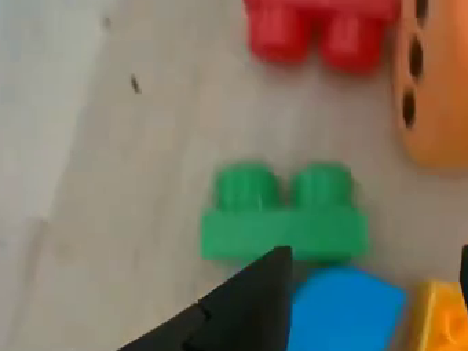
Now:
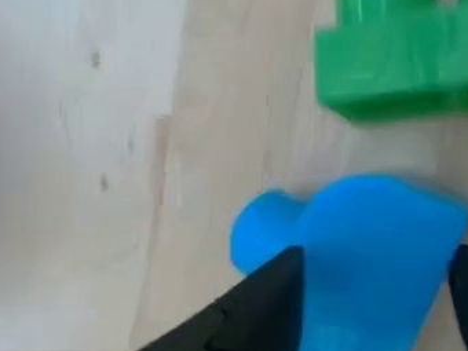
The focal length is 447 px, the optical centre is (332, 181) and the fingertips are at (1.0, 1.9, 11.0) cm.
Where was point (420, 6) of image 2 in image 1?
[269, 205]
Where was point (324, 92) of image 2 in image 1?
[205, 249]
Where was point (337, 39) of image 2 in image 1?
[216, 219]
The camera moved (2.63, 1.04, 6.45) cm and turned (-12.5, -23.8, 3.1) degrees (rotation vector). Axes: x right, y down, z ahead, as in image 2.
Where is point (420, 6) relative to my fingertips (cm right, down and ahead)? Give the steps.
In image 1: (269, 205)
Lens distortion: small
With the camera's turn undone = (269, 205) rotated by (12.5, 23.8, -3.1) degrees = (458, 103)
Disparity in y = 103 − 6 = 97 px
Pixels from centre = 103 − 181 = -78 px
Depth = (focal length × move down − pixels from centre × move ahead) ÷ disparity = (447 × 1.04 − (-78) × 6.45) ÷ 97 = (464.88 − (-503.1)) ÷ 97 = 967.98 ÷ 97 = 10.0 cm
Right of the camera = (x − centre x) × depth ÷ focal length = (420 − 332) × 10.0 ÷ 447 = 2.0 cm
Down from the camera = (y − centre y) × depth ÷ focal length = (6 − 181) × 10.0 ÷ 447 = -3.9 cm
From the fingertips = (right, down, depth) − fingertips = (2.0, -3.9, 10.0) − (1.0, 1.9, 11.0) = (1.0, -5.8, -1.0) cm
Between the fingers? no
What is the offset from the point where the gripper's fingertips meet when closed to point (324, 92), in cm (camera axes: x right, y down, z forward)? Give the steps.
In image 1: (205, 249)
Lens distortion: small
With the camera's turn undone = (205, 249) rotated by (12.5, 23.8, -3.1) degrees = (396, 151)
Disparity in x = 396 − 324 = 72 px
Pixels from centre = 396 − 332 = 64 px
Depth = (focal length × move right − pixels from centre × move ahead) ÷ disparity = (447 × 2.63 − 64 × 6.45) ÷ 72 = (1175.61 − 412.8) ÷ 72 = 762.81 ÷ 72 = 10.6 cm
Right of the camera = (x − centre x) × depth ÷ focal length = (324 − 332) × 10.6 ÷ 447 = -0.2 cm
Down from the camera = (y − centre y) × depth ÷ focal length = (92 − 181) × 10.6 ÷ 447 = -2.1 cm
From the fingertips = (right, down, depth) − fingertips = (-0.2, -2.1, 10.6) − (1.0, 1.9, 11.0) = (-1.2, -4.0, -0.4) cm
Between the fingers? no
